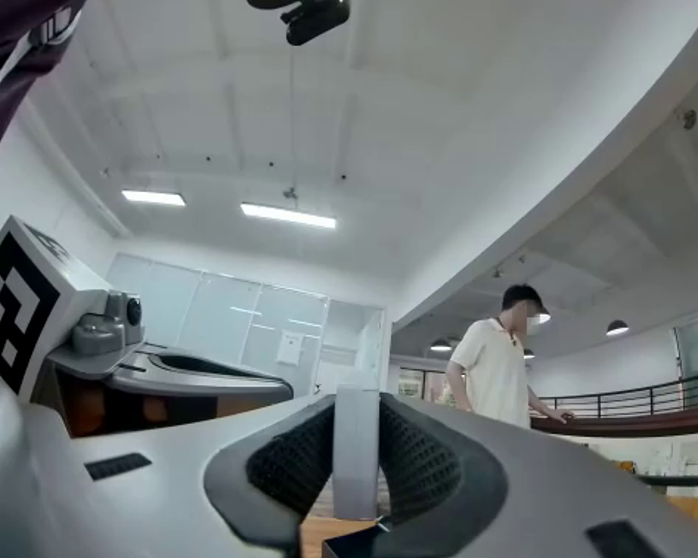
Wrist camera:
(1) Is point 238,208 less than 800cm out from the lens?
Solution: yep
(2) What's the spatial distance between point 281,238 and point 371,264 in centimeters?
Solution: 171cm
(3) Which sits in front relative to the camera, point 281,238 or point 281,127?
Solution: point 281,127
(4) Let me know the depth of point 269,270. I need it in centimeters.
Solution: 374cm
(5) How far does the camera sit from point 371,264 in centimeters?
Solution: 399cm
